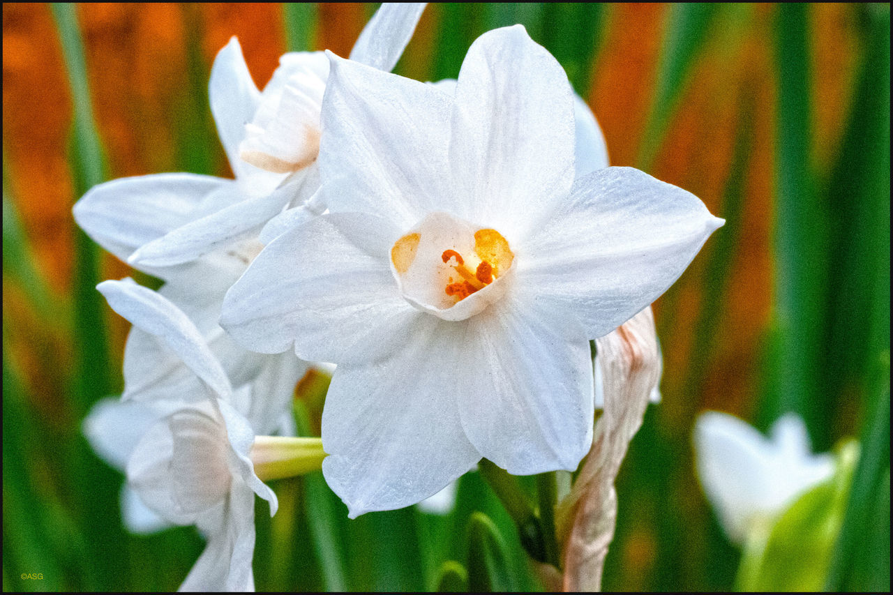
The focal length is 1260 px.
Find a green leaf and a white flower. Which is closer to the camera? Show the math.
Green leaf: pixel (800, 536), depth: about 14.5 cm
White flower: pixel (461, 273), depth: about 10.4 cm
Depths: 10.4 < 14.5
Closer to the camera: white flower
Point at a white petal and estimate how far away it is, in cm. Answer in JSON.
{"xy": [512, 132], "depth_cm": 9.7}
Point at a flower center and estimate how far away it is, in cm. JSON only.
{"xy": [451, 266], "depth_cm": 10.4}
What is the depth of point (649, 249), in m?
0.092
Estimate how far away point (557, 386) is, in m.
0.095
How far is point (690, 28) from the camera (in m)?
0.171
